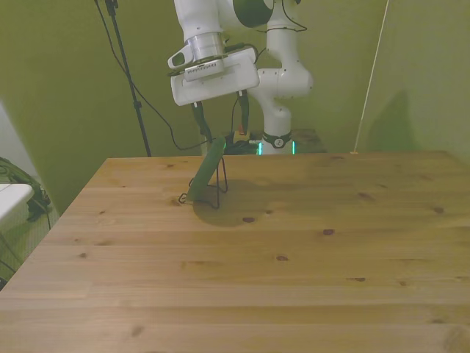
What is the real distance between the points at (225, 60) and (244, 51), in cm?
4.3
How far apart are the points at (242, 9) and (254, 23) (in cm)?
3.7
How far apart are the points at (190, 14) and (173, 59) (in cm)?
9.6
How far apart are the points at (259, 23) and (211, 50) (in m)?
0.127
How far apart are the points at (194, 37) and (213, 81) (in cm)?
9.5
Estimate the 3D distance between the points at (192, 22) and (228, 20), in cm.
9.0
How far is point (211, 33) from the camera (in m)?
0.584
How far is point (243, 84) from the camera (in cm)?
61.6
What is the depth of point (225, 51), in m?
0.612
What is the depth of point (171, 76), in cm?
63.7
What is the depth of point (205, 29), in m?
0.579
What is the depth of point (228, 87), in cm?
62.4
